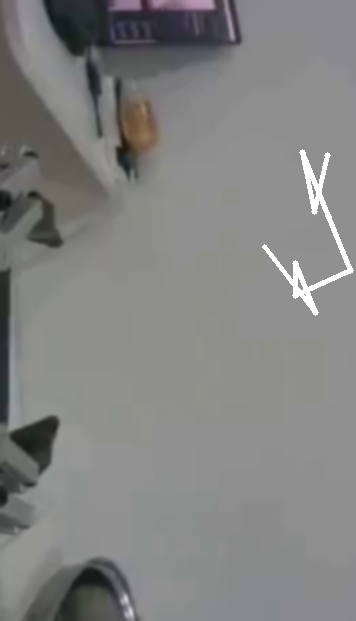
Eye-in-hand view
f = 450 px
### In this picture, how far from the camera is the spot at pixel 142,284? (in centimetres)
74.1

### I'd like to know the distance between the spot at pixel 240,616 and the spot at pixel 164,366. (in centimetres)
35.9

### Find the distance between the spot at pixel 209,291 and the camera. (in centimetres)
72.7

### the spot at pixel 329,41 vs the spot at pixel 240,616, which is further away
spot at pixel 329,41

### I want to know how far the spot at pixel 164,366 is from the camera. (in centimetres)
70.7

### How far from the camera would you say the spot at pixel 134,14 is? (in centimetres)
77.4

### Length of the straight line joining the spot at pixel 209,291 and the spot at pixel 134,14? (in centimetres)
49.9

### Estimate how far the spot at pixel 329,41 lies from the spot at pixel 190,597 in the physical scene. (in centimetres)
92.9

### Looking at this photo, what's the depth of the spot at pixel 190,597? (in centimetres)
62.4

